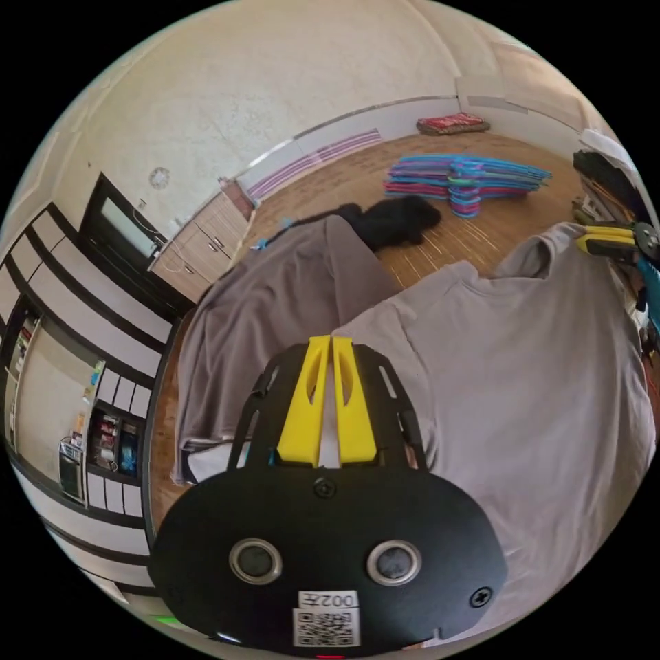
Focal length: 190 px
Answer this for the image: the spot at pixel 232,289 closer to the camera than the spot at pixel 330,205? (yes/no) yes
How far away does the spot at pixel 475,267 sit from the point where this was shot? It's about 27 cm away.
Judge whether the spot at pixel 307,166 lies more than 70 cm away from the camera. (yes/no) yes
Give me the depth of the spot at pixel 210,378. It's 36 cm away.
Checking: how far is the spot at pixel 193,327 from my camera right now? Roughly 48 cm.
Work out how far the spot at pixel 282,198 is from the camera's viewpoint. Approximately 117 cm.
How far apart, point to point, are the spot at pixel 475,267 and the spot at pixel 193,327? It comes to 69 cm.
